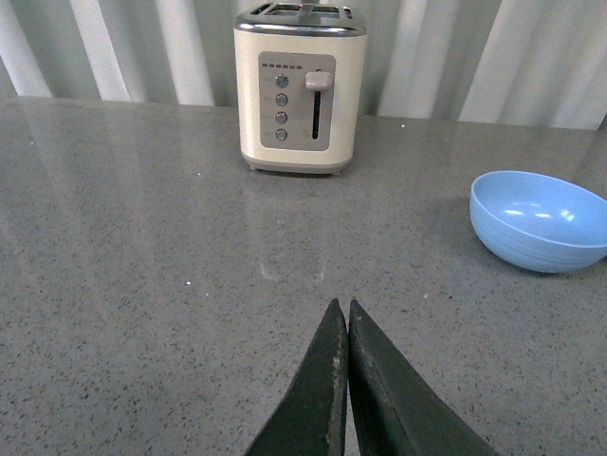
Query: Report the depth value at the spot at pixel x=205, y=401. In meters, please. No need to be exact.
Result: 0.24 m
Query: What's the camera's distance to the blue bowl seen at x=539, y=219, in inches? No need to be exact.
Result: 16 in
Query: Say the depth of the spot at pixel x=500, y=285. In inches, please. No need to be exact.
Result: 14 in
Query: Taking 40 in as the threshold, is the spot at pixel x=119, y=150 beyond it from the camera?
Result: no
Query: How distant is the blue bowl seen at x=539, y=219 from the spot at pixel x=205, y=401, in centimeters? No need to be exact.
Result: 38 cm
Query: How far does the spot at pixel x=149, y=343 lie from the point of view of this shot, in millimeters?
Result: 277 mm
